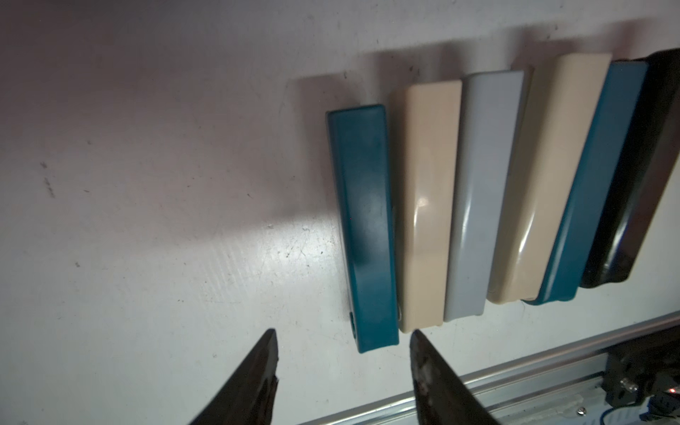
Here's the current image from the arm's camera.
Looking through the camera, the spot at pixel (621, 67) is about 120 mm away.
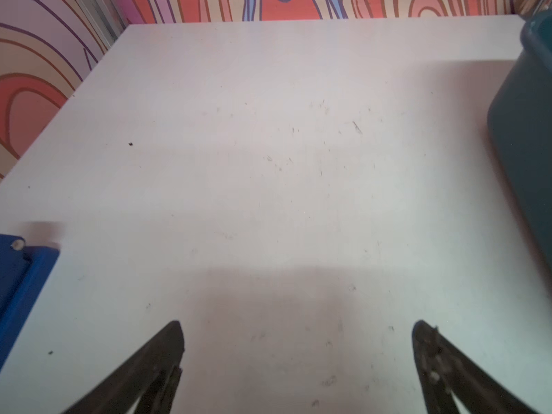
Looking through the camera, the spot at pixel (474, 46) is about 271 mm away.
